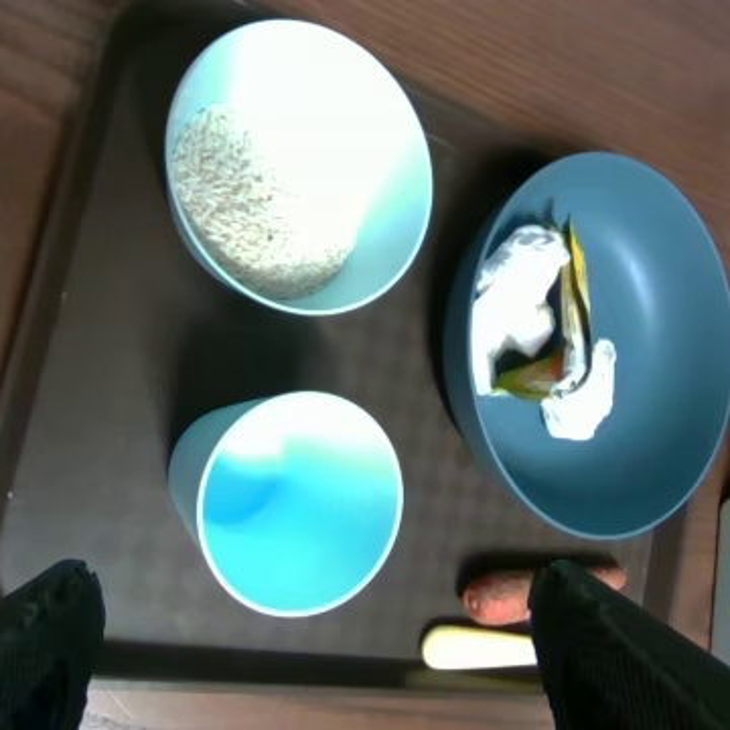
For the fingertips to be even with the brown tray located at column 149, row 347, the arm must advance 189 mm.
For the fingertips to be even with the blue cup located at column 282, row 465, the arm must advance 181 mm.
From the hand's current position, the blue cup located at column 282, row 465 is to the left.
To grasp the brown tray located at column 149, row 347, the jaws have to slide left.
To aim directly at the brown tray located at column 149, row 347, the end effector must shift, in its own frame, down.
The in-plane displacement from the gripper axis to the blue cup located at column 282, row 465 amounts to 14 mm left and 102 mm down.
